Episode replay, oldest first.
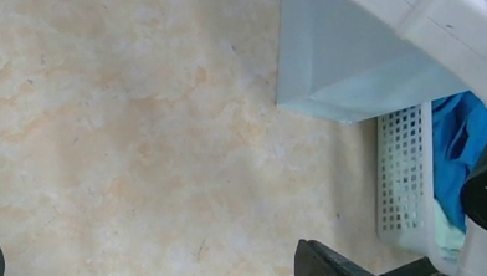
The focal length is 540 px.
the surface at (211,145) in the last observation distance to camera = 58.9 centimetres
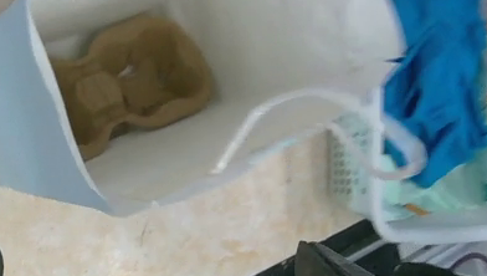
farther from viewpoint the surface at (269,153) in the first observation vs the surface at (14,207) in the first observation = the surface at (269,153) in the first observation
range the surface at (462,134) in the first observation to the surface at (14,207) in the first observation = 51.0 centimetres
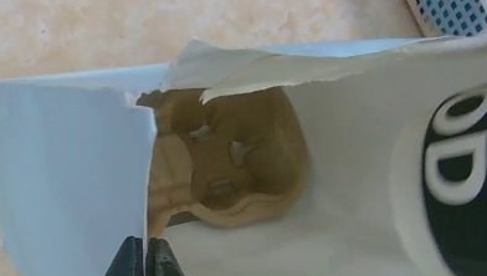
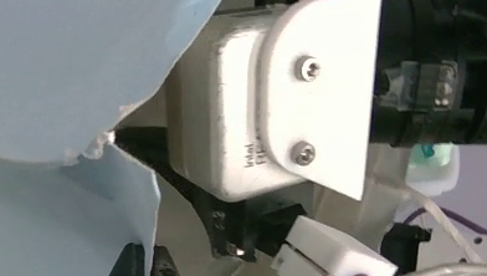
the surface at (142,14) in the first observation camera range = 57.2 centimetres
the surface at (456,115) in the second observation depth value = 67.3 centimetres
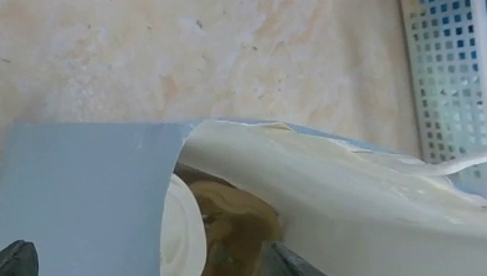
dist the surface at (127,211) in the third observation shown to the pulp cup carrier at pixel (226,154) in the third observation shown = 17.9 centimetres
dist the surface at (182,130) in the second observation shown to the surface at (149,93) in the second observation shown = 9.5 centimetres
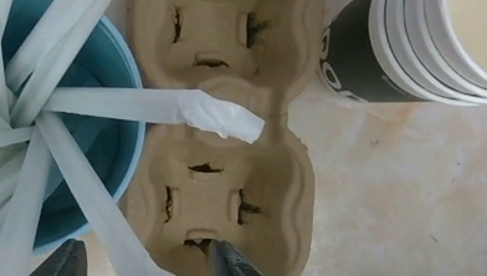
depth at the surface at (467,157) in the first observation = 68.3 centimetres
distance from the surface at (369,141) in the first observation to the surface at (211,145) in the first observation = 23.8 centimetres
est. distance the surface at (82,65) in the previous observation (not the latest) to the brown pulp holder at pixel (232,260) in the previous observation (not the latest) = 18.3 centimetres
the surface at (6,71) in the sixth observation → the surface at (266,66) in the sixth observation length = 17.0 centimetres
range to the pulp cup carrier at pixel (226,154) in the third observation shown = 32.4 centimetres
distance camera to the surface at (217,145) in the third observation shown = 32.5 centimetres
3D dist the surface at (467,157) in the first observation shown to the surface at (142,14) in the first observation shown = 41.3 centimetres
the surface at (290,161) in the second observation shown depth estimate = 65.3 centimetres
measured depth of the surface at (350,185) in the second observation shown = 64.6 centimetres
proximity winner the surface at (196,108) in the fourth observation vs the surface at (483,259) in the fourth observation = the surface at (196,108) in the fourth observation
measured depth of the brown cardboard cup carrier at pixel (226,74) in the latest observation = 30.8 centimetres
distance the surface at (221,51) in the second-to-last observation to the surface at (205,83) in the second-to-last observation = 3.1 centimetres
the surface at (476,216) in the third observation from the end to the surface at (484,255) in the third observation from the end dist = 34.9 centimetres
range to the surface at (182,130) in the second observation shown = 44.3 centimetres
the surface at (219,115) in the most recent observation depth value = 16.4 centimetres
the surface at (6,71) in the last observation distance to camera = 19.7 centimetres
